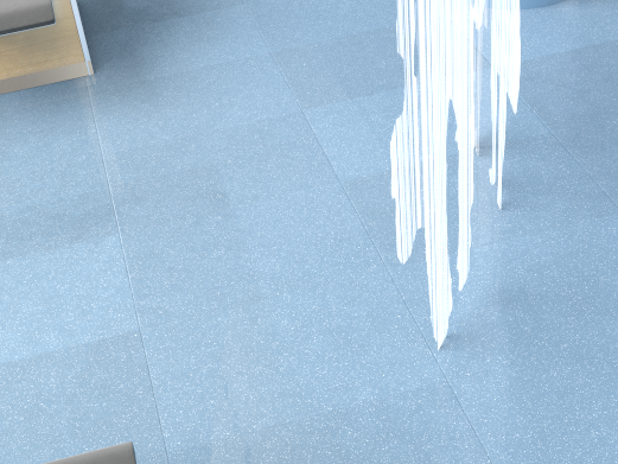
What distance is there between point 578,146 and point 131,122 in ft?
5.25

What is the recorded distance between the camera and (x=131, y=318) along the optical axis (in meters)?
3.01

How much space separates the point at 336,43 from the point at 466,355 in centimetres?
186

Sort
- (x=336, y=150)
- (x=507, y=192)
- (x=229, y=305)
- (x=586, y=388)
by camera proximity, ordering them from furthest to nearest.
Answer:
(x=336, y=150) → (x=507, y=192) → (x=229, y=305) → (x=586, y=388)

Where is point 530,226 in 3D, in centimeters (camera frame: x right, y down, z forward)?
(66, -2, 318)

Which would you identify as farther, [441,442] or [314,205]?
[314,205]

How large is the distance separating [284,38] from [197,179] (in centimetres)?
102

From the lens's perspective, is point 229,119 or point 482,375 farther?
point 229,119

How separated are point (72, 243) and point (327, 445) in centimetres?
122

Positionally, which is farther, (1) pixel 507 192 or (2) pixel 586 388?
(1) pixel 507 192

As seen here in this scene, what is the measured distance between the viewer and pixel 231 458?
255cm

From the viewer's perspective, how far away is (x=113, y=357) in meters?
2.88

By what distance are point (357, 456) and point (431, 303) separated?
1.40 feet

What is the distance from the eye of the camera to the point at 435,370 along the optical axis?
2.73 meters

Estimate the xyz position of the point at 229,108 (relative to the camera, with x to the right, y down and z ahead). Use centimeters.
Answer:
(-30, -45, 392)

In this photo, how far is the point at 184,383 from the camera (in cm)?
277

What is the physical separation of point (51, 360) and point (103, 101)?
4.73 feet

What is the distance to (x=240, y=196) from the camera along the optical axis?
11.3 feet

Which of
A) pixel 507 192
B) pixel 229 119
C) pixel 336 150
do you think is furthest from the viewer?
pixel 229 119

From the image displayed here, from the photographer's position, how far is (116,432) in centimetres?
265

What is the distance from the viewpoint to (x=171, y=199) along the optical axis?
137 inches

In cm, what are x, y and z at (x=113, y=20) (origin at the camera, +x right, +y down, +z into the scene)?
(-86, -92, 463)

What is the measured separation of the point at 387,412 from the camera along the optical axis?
2626mm
